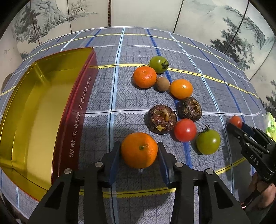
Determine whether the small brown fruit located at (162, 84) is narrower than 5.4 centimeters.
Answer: Yep
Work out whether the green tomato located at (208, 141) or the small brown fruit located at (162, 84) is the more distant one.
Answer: The small brown fruit is further.
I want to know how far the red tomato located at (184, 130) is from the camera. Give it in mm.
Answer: About 119 millimeters.
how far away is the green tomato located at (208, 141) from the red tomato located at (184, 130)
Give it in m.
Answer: It comes to 0.036 meters.
